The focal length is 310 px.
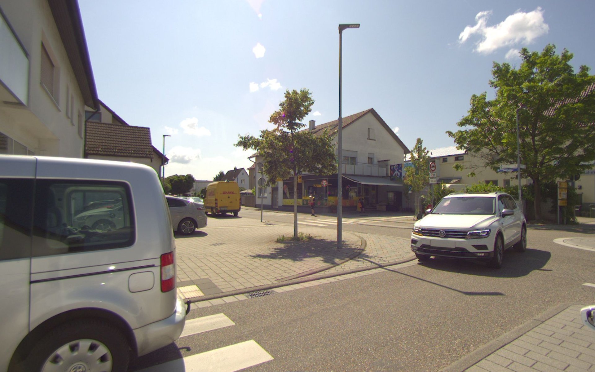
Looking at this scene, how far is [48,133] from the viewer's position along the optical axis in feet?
33.7

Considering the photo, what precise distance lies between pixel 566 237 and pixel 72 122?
21.0 metres

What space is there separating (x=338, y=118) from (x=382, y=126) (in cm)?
2639

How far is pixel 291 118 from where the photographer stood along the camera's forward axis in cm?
1061

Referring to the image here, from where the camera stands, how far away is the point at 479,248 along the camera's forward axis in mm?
6478

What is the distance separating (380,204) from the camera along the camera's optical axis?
30874 millimetres

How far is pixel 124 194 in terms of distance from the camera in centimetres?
244

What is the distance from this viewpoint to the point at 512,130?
19.0 m

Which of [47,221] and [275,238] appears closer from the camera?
[47,221]

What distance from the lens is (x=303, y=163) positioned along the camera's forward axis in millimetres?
11044

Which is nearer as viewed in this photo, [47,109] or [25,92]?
[25,92]

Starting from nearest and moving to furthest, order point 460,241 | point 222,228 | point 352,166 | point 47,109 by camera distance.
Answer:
point 460,241, point 47,109, point 222,228, point 352,166

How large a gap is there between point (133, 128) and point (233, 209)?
30.1ft

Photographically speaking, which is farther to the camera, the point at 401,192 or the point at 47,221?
the point at 401,192

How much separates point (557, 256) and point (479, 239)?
287 centimetres

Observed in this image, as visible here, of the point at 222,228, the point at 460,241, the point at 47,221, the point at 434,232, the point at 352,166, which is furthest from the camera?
the point at 352,166

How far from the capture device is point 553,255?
770 cm

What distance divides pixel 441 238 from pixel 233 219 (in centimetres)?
1368

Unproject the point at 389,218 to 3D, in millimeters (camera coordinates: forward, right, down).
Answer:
(21107, 6173, 1992)

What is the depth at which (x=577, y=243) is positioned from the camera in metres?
9.32

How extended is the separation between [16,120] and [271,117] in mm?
7091

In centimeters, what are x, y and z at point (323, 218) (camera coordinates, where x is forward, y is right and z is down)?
(1971, 152, 187)

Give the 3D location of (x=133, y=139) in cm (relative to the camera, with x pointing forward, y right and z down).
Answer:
(2120, -1159, -328)
